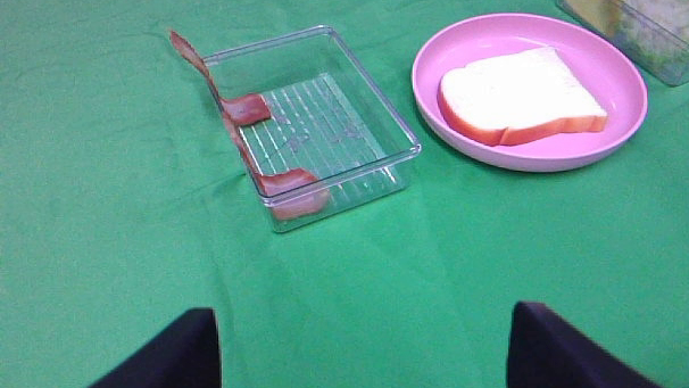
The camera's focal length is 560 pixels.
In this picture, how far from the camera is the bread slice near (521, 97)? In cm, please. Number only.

50.8

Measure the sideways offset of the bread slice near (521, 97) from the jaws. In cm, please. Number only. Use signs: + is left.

-15.0

